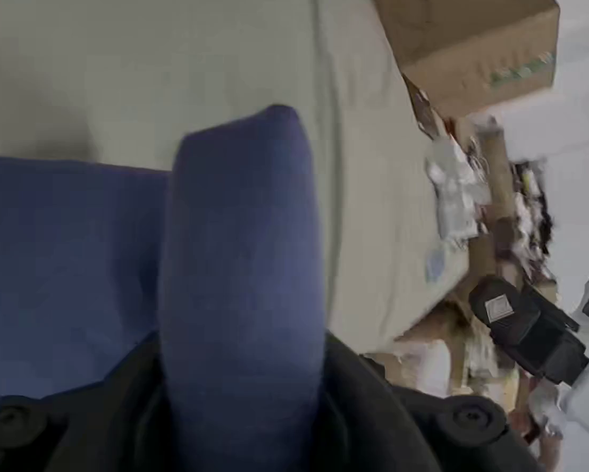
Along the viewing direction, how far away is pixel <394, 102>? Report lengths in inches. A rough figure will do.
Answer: ~24 in
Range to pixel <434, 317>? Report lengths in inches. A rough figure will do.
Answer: ~44 in
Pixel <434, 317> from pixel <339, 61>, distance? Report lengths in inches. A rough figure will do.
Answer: ~41 in
